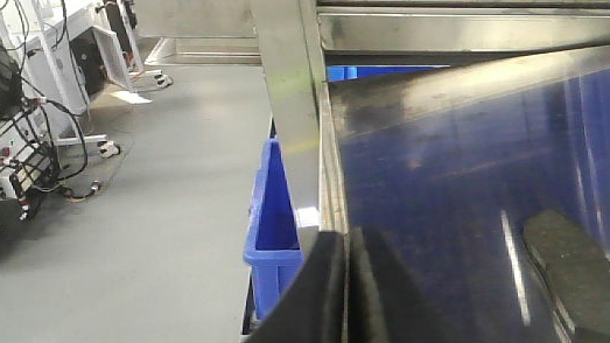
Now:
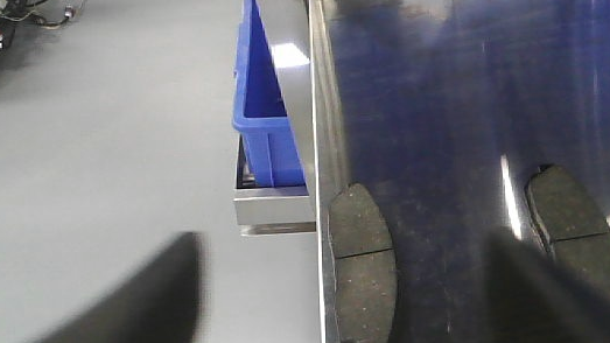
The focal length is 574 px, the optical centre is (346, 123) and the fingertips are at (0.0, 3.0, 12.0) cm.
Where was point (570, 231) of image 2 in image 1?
[565, 257]
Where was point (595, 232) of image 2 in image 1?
[589, 258]
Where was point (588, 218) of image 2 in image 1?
[582, 247]
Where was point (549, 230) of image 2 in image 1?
[545, 257]
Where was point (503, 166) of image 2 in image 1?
[500, 218]
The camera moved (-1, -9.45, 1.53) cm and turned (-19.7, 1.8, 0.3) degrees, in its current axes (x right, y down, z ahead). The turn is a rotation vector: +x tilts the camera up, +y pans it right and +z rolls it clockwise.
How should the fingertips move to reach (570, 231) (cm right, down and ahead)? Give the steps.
Match in image 1: (565, 257)
Lens distortion: small
Corrected for the turn = (565, 257) rotated by (19.7, -1.8, -0.3) degrees = (541, 56)
Disparity in y = 56 - 231 = -175 px
Pixels from centre = 56 - 123 = -67 px
Depth = (focal length * move down - pixels from centre * move ahead) / disparity = (574 * (-9.45) - (-67) * 1.53) / (-175) = (-5424.3 - (-102.51)) / (-175) = -5321.79 / (-175) = 30.4 cm
Right of the camera = (x - centre x) * depth / focal length = (570 - 346) * 30.4 / 574 = 11.9 cm
Down from the camera = (y - centre y) * depth / focal length = (231 - 123) * 30.4 / 574 = 5.7 cm
Offset = (right, down, depth) - fingertips = (11.9, 5.7, 30.4) - (0.0, 3.0, 12.0) = (11.9, 2.7, 18.4) cm
Would the fingertips close on that exact spot? no
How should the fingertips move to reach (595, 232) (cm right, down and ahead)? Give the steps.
Match in image 1: (589, 258)
Lens distortion: small
Corrected for the turn = (589, 258) rotated by (19.7, -1.8, -0.3) degrees = (563, 56)
Disparity in y = 56 - 232 = -176 px
Pixels from centre = 56 - 123 = -67 px
Depth = (focal length * move down - pixels from centre * move ahead) / disparity = (574 * (-9.45) - (-67) * 1.53) / (-176) = (-5424.3 - (-102.51)) / (-176) = -5321.79 / (-176) = 30.2 cm
Right of the camera = (x - centre x) * depth / focal length = (595 - 346) * 30.2 / 574 = 13.1 cm
Down from the camera = (y - centre y) * depth / focal length = (232 - 123) * 30.2 / 574 = 5.7 cm
Offset = (right, down, depth) - fingertips = (13.1, 5.7, 30.2) - (0.0, 3.0, 12.0) = (13.1, 2.7, 18.2) cm
Would the fingertips close on that exact spot? no
